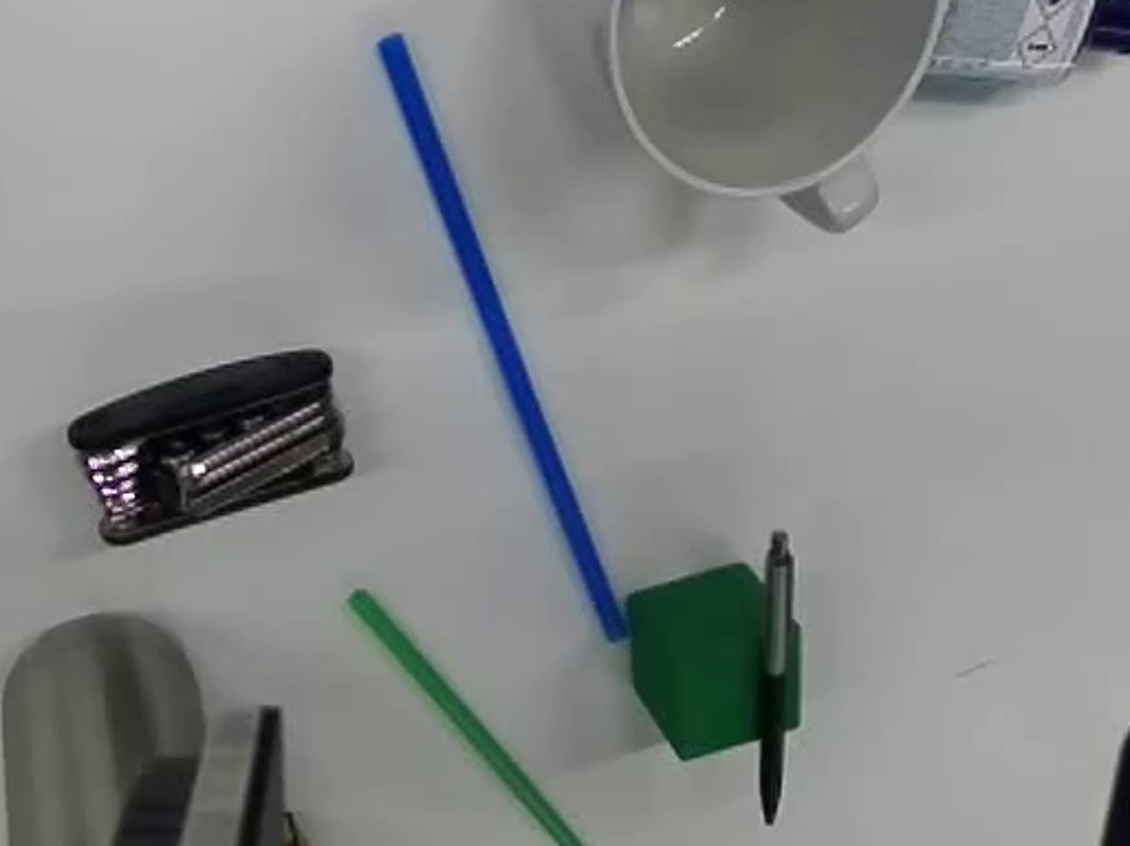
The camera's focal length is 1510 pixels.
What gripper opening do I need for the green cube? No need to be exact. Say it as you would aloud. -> Two inches.
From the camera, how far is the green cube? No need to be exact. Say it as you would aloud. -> Twenty-two inches.
